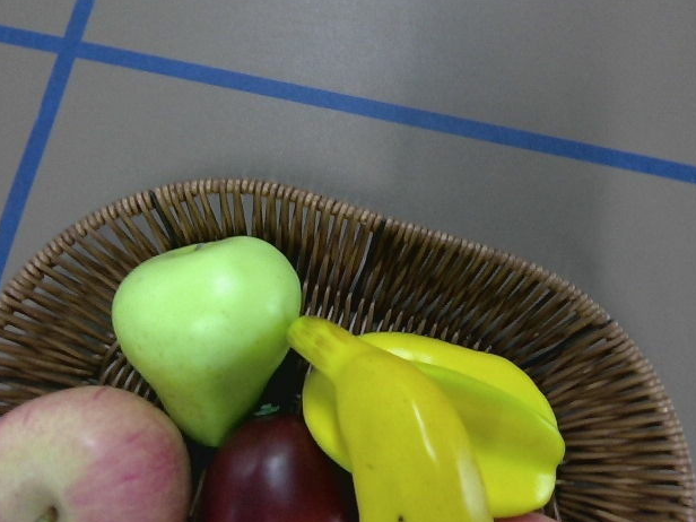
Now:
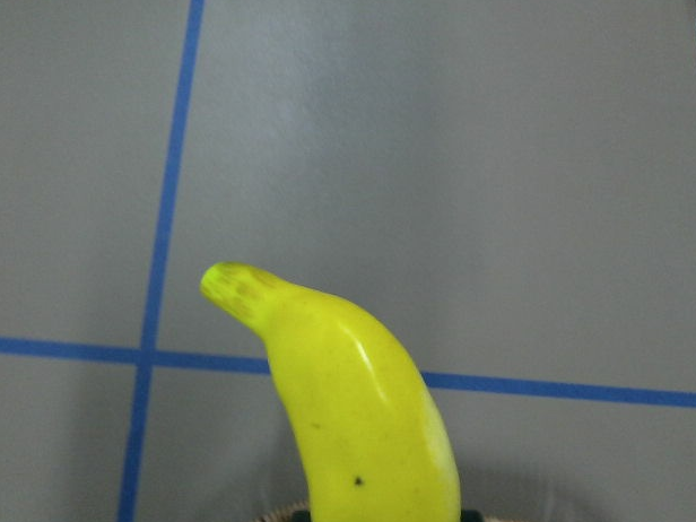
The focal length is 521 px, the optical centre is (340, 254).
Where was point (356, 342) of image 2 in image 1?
moved
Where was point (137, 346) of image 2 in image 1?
[61, 34]
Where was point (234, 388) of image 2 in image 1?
[165, 93]
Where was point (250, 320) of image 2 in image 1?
moved
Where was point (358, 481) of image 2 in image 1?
moved
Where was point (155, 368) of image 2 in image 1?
[78, 60]
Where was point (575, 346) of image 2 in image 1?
[592, 102]
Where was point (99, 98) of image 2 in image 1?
out of view
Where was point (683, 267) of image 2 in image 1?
out of view
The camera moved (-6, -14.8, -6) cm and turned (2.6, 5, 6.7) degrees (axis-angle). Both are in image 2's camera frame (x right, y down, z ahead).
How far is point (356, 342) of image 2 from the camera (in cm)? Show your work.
Same point in image 1: it moved, so can't triangulate
Depth: about 13.8 cm
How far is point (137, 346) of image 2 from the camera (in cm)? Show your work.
Same point in image 1: (61, 34)
Lens distortion: small
Without the rotation = (61, 34) rotated by (-2.6, -5, -6.7) degrees = (-19, 88)
Parallax in y = 88 - 346 = -258 px
Pixels from centre = 88 - 254 = -166 px
Depth = (focal length * move down - pixels from centre * move ahead) / parallax = (521 * (-14.8) - (-166) * (-6)) / (-258) = (-7710.8 - 996) / (-258) = -8706.8 / (-258) = 33.7 cm
